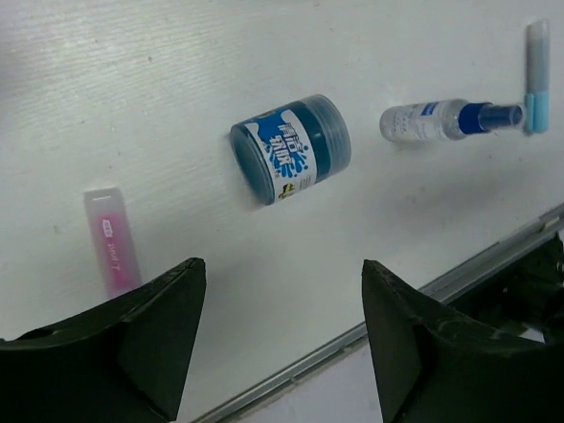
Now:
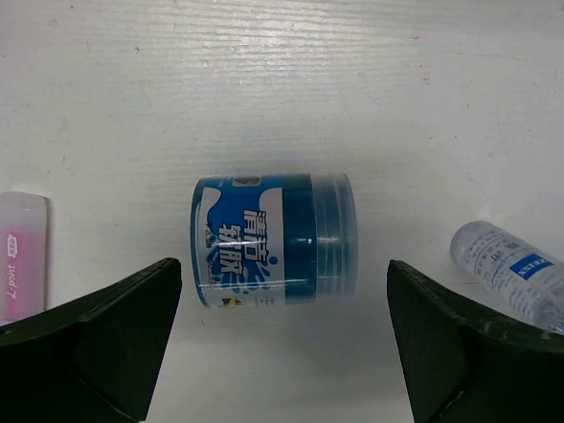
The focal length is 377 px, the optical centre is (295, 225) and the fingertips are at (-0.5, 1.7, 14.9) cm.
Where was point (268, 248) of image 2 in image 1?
[301, 141]
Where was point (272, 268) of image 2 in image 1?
[306, 153]
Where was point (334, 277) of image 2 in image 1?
[339, 152]
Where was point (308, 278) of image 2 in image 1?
[326, 156]
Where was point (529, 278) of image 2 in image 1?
[432, 114]
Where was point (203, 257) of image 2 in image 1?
[267, 159]
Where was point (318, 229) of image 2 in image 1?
[322, 126]
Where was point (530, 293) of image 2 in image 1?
[436, 121]
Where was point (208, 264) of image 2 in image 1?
[271, 163]
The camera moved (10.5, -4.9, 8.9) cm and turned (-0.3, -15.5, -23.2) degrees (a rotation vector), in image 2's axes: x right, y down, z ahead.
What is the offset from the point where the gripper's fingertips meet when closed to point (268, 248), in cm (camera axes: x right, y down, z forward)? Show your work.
Match in image 1: (301, 141)
Lens distortion: small
Corrected for the turn = (301, 141) rotated by (0.3, 15.5, 23.2) degrees = (439, 165)
Disparity in x = 439 - 268 = 171 px
Pixels from centre = 439 - 295 = 144 px
Depth = (focal length · move right - pixels from centre · move ahead) / disparity = (377 · 10.5 - 144 · 8.9) / 171 = (3958.5 - 1281.6) / 171 = 2676.9 / 171 = 15.7 cm
Right of the camera = (x - centre x) · depth / focal length = (268 - 295) · 15.7 / 377 = -1.1 cm
Down from the camera = (y - centre y) · depth / focal length = (248 - 225) · 15.7 / 377 = 1.0 cm
Offset = (right, down, depth) - fingertips = (-1.1, 1.0, 15.7) - (-0.5, 1.7, 14.9) = (-0.6, -0.7, 0.8) cm
Would closing now pinch that exact spot? maybe
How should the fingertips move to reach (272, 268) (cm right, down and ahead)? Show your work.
Match in image 1: (306, 153)
Lens distortion: small
Corrected for the turn = (306, 153) rotated by (0.3, 15.5, 23.2) degrees = (439, 179)
Disparity in x = 439 - 272 = 167 px
Pixels from centre = 439 - 295 = 144 px
Depth = (focal length · move right - pixels from centre · move ahead) / disparity = (377 · 10.5 - 144 · 8.9) / 167 = (3958.5 - 1281.6) / 167 = 2676.9 / 167 = 16.0 cm
Right of the camera = (x - centre x) · depth / focal length = (272 - 295) · 16.0 / 377 = -1.0 cm
Down from the camera = (y - centre y) · depth / focal length = (268 - 225) · 16.0 / 377 = 1.8 cm
Offset = (right, down, depth) - fingertips = (-1.0, 1.8, 16.0) - (-0.5, 1.7, 14.9) = (-0.5, 0.1, 1.1) cm
Would closing now pinch that exact spot? maybe
